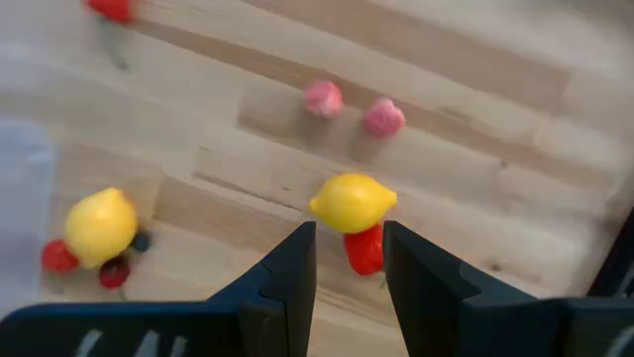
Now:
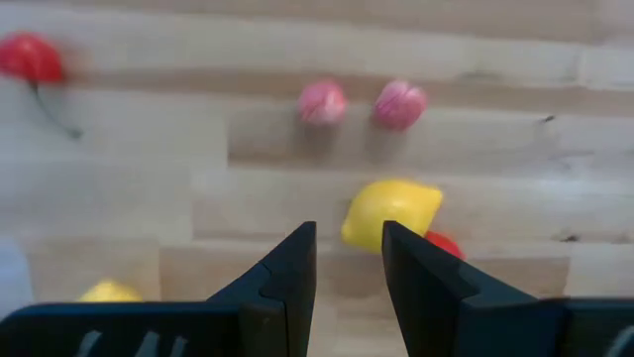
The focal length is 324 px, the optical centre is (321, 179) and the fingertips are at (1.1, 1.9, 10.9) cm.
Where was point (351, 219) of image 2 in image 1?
[320, 198]
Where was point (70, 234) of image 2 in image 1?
[95, 144]
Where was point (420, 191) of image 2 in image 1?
[379, 189]
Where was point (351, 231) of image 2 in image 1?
[317, 207]
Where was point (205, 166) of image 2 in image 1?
[216, 122]
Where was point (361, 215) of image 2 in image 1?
[327, 194]
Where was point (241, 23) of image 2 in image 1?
[277, 16]
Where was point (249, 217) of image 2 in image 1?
[241, 173]
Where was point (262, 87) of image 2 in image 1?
[279, 73]
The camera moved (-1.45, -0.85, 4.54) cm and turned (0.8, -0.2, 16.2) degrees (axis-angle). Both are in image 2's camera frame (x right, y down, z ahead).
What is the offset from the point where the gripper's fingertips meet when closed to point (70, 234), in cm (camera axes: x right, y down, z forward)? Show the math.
Same point in image 1: (95, 144)
Lens distortion: small
Without the rotation = (95, 144) rotated by (-0.8, 0.2, -16.2) degrees = (97, 213)
Disparity in x = 97 - 70 = 27 px
Pixels from centre = 97 - 321 = -224 px
Depth = (focal length * move right - pixels from centre * move ahead) / disparity = (324 * (-1.45) - (-224) * 4.54) / 27 = (-469.8 - (-1016.96)) / 27 = 547.16 / 27 = 20.3 cm
Right of the camera ~ -16.0 cm
Down from the camera ~ 3.5 cm
From the fingertips = (right, down, depth) - fingertips = (-16.0, 3.5, 20.3) - (1.1, 1.9, 10.9) = (-17.1, 1.6, 9.4) cm
Between the fingers? no
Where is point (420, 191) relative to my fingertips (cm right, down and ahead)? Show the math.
Same point in image 1: (379, 189)
Lens distortion: small
Without the rotation = (379, 189) rotated by (-0.8, 0.2, -16.2) degrees = (381, 177)
Disparity in x = 381 - 420 = -39 px
Pixels from centre = 381 - 321 = 60 px
Depth = (focal length * move right - pixels from centre * move ahead) / disparity = (324 * (-1.45) - 60 * 4.54) / (-39) = (-469.8 - 272.4) / (-39) = -742.2 / (-39) = 19.0 cm
Right of the camera = (x - centre x) * depth / focal length = (420 - 321) * 19.0 / 324 = 5.8 cm
Down from the camera = (y - centre y) * depth / focal length = (191 - 179) * 19.0 / 324 = 0.7 cm
From the fingertips = (right, down, depth) - fingertips = (5.8, 0.7, 19.0) - (1.1, 1.9, 10.9) = (4.7, -1.2, 8.1) cm
Between the fingers? no
